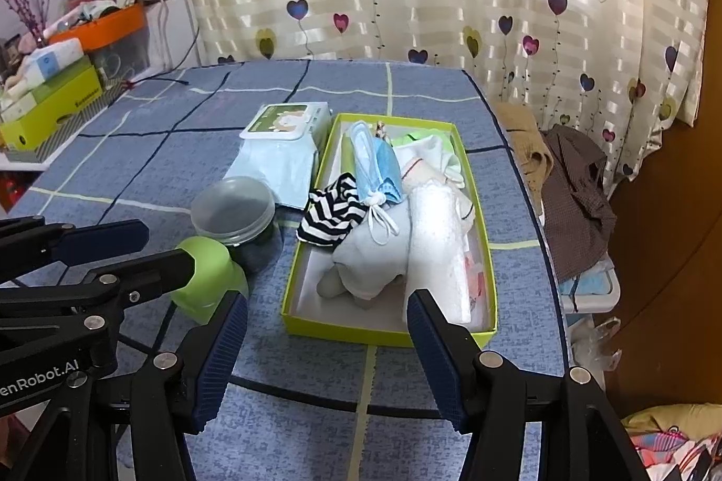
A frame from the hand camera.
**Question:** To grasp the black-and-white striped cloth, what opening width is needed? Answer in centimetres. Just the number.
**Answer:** 5.3

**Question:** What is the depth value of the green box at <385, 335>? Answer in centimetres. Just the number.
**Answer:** 20.7

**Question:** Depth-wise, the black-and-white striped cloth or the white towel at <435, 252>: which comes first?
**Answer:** white towel

